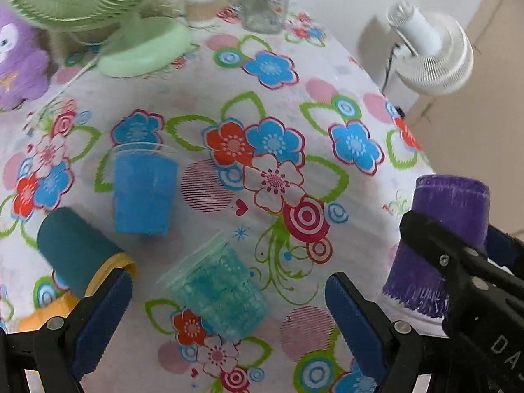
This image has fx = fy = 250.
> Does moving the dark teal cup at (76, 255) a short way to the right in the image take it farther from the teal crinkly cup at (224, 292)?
No
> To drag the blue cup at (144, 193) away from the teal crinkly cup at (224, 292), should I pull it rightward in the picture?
No
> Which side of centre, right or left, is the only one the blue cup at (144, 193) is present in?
Left
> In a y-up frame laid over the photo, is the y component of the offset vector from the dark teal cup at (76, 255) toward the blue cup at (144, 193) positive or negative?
Positive
